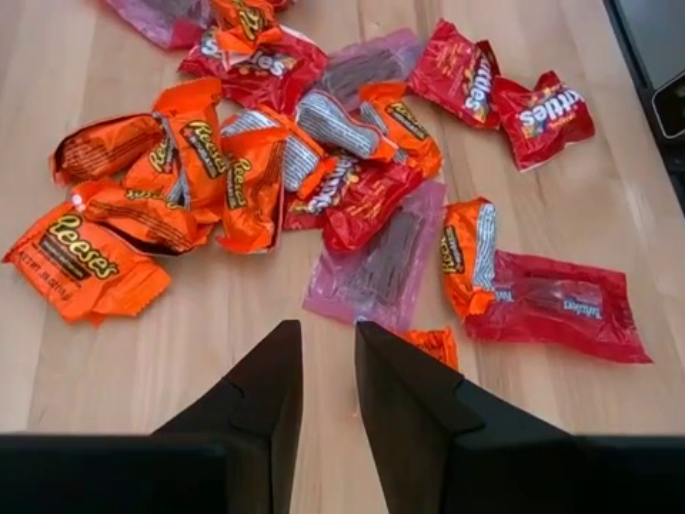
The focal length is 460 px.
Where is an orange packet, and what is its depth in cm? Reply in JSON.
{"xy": [97, 280], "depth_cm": 23.2}
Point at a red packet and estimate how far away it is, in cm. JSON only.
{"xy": [548, 123], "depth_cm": 32.0}
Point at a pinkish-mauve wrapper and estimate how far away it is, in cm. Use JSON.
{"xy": [338, 299], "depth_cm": 26.4}
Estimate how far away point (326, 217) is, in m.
0.27
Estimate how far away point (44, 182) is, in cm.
26.2
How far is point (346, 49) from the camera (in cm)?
33.3
